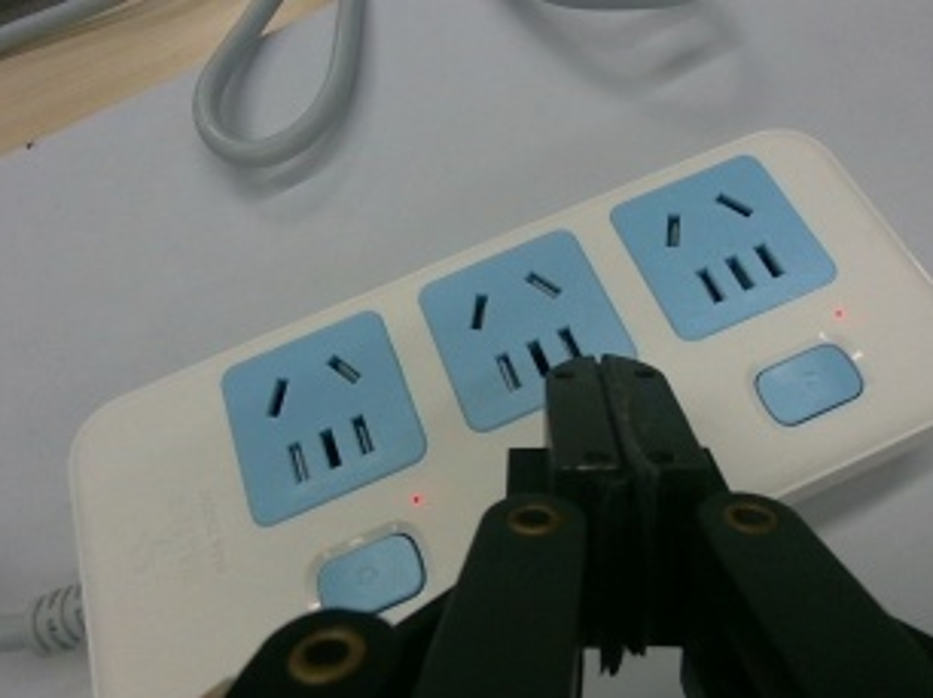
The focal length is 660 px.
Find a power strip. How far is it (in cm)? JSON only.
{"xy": [288, 480], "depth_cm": 12.1}
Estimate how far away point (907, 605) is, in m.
0.130
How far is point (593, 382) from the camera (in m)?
0.094
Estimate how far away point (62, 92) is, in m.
0.248
